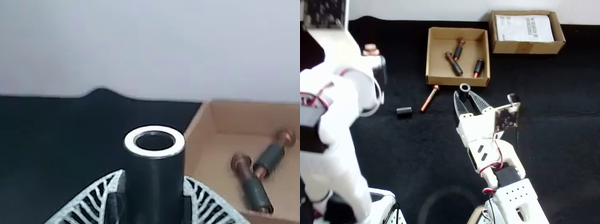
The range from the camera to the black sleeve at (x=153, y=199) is 4.6in.
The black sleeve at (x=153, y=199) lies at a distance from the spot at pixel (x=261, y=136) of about 11.9in.
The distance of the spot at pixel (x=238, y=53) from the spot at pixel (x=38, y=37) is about 11.4in.
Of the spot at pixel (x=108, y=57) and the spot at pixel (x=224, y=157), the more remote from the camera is the spot at pixel (x=108, y=57).
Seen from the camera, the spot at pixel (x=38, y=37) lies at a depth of 21.6in.
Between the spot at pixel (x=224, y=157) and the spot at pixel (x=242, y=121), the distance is 2.0in.
